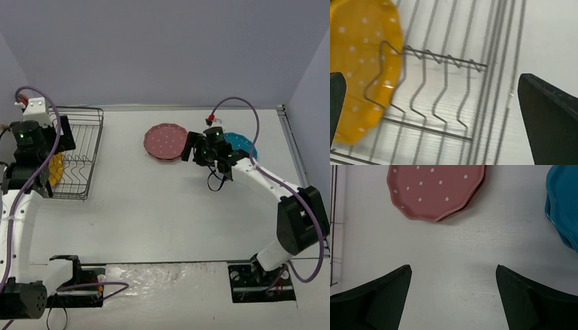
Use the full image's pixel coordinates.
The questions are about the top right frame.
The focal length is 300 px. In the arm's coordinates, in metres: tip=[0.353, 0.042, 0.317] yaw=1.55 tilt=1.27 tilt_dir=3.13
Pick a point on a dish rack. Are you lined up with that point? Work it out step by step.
Dish rack: pixel (512, 26)
Spot straight below the gripper: (443, 134)
Gap right in the image: about 0.113 m
Gap up in the image: about 0.171 m
Image right, in the arm's axes = (cos(yaw), sin(yaw)) = (cos(1.55), sin(1.55)) = (0.021, 1.000)
Image up, in the arm's axes = (-sin(yaw), cos(yaw)) = (-1.000, 0.021)
Move = gap right * image right + gap up * image up = 0.113 * (0.021, 1.000) + 0.171 * (-1.000, 0.021) = (-0.169, 0.117) m
New position = tip + move = (0.353, 0.042) + (-0.169, 0.117) = (0.184, 0.159) m
Distance to move = sqrt((-0.169)^2 + 0.117^2) = 0.206 m
Lined up (within 0.02 m)? 0.206 >= 0.02, so no
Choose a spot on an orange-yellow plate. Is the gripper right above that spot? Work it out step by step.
Orange-yellow plate: pixel (351, 48)
Spot straight below the gripper: (443, 134)
Gap right in the image: about -0.109 m
Gap up in the image: about 0.088 m
Image right, in the arm's axes = (cos(yaw), sin(yaw)) = (cos(1.55), sin(1.55)) = (0.021, 1.000)
Image up, in the arm's axes = (-sin(yaw), cos(yaw)) = (-1.000, 0.021)
Move = gap right * image right + gap up * image up = -0.109 * (0.021, 1.000) + 0.088 * (-1.000, 0.021) = (-0.090, -0.107) m
New position = tip + move = (0.353, 0.042) + (-0.090, -0.107) = (0.263, -0.065) m
Distance to move = sqrt((-0.090)^2 + (-0.107)^2) = 0.140 m
Lined up (within 0.02 m)? 0.140 >= 0.02, so no
